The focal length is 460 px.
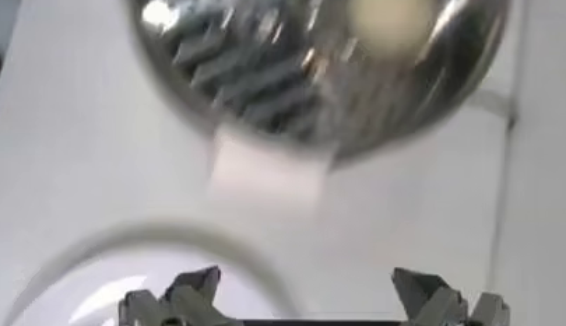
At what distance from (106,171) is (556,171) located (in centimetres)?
48.6

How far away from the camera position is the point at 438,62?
0.368 m

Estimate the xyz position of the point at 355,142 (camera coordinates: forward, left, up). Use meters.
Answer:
(0.313, -0.050, 0.014)

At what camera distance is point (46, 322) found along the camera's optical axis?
443mm

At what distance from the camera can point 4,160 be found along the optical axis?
47.0 cm

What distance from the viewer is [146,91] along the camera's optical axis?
0.503m

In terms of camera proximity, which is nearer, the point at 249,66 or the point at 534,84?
the point at 249,66

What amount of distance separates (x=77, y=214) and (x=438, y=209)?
0.405 meters

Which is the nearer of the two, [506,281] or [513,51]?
[506,281]

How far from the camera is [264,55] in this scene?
37.9cm

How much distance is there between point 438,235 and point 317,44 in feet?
0.941

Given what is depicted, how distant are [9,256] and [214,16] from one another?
31.9 centimetres

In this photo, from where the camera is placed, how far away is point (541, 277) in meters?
0.477

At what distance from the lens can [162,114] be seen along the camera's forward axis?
50.3 centimetres

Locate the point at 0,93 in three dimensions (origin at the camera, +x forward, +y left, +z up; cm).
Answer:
(47.6, 29.4, 7.3)

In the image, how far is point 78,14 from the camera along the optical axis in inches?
19.66

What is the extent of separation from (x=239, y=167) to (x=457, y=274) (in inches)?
13.90

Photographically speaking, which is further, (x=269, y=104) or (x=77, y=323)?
(x=77, y=323)

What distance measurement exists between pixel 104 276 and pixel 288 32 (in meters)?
0.297

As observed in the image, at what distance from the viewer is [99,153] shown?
0.487m

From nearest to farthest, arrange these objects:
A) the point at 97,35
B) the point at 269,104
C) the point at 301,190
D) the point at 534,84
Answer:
the point at 301,190 < the point at 269,104 < the point at 97,35 < the point at 534,84

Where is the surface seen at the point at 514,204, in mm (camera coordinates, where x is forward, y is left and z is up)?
(544, -278, -50)

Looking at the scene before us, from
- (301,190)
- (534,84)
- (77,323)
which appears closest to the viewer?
(301,190)
